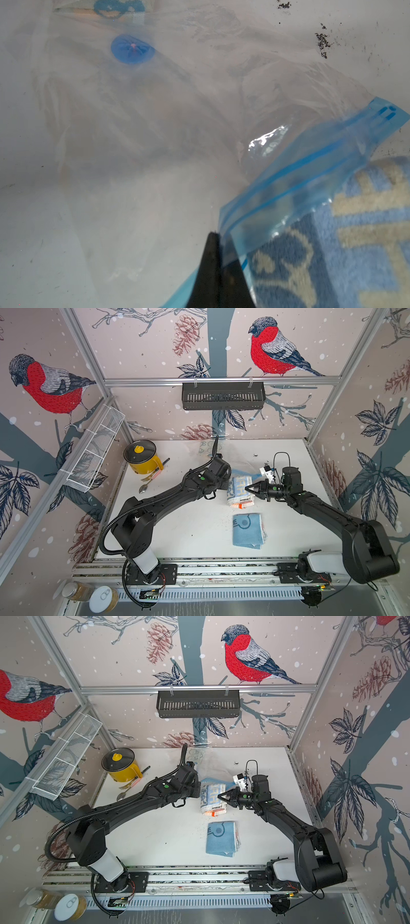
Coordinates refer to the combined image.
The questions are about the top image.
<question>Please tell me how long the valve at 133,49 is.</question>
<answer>5.4 centimeters or so.</answer>
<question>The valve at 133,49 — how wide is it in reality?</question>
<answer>Something like 3.8 centimeters.</answer>
